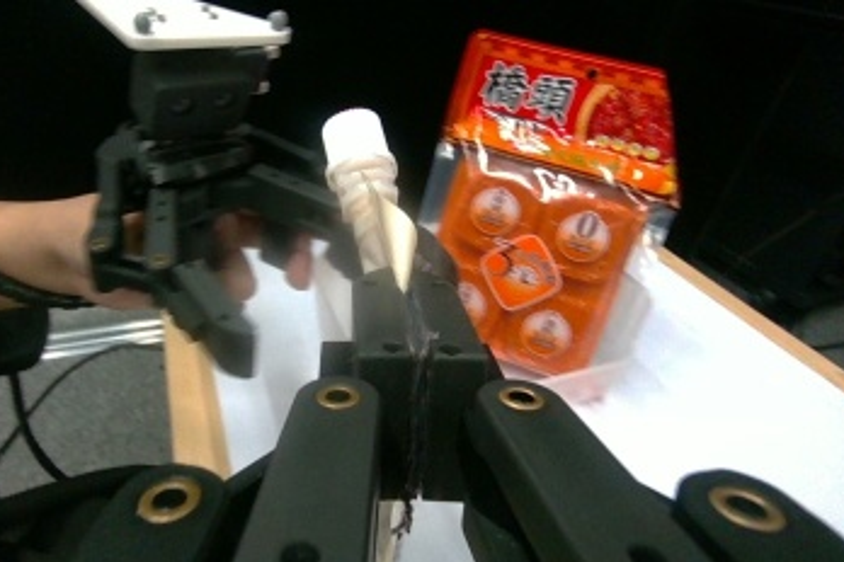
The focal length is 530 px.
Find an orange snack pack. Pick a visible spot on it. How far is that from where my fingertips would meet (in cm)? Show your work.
Where the fingertips would meet: at (387, 320), depth ≈ 11.2 cm
Orange snack pack: at (551, 180), depth ≈ 40.0 cm
Forward = object depth − fingertip depth = 40.0 − 11.2 = 28.8 cm
Right of the fingertips ≈ 14.8 cm
Down from the fingertips ≈ -9.0 cm
Distance = √(forward² + right² + down²) = √(28.8² + 14.8² + (-9.0)²) = 33.6 cm
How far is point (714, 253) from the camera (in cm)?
148.7
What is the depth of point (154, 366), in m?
1.336
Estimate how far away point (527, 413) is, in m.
0.071
